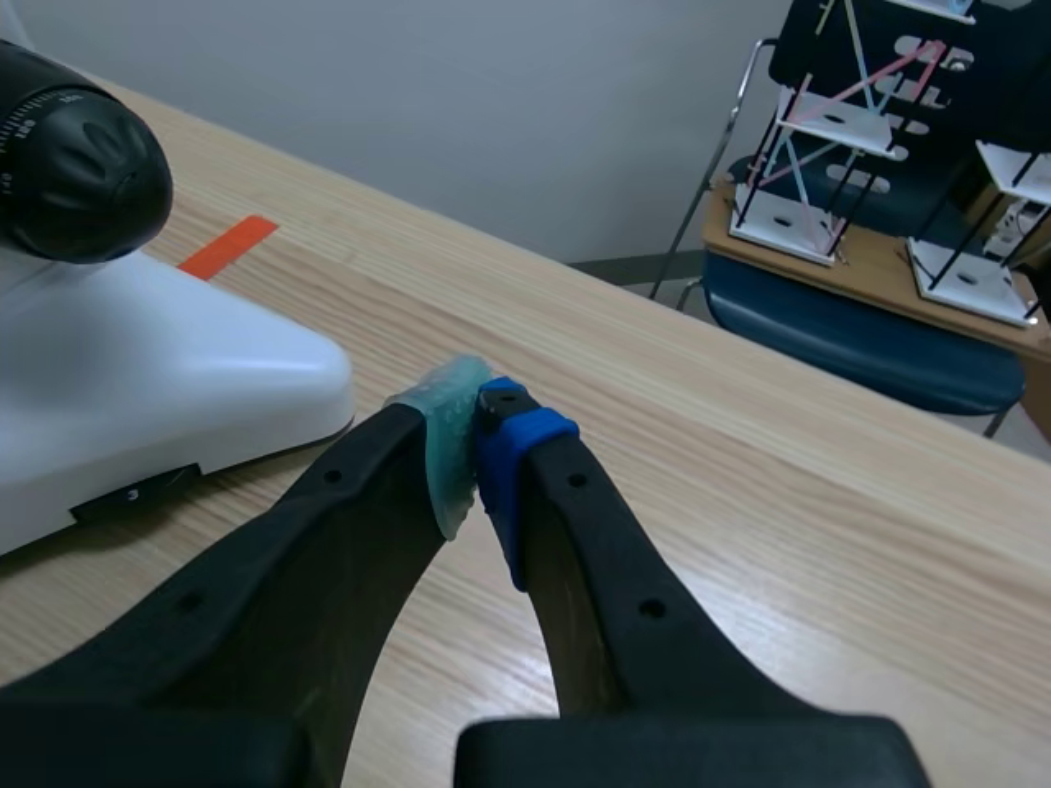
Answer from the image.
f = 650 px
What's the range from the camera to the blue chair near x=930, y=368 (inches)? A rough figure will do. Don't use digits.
thirty-three inches
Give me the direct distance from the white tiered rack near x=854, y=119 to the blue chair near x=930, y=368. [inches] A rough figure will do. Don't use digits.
fourteen inches
